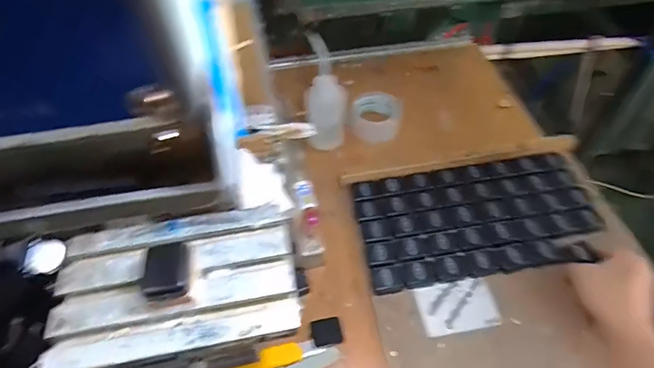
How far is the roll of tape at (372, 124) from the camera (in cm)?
75.9
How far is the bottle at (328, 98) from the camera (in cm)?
66.0
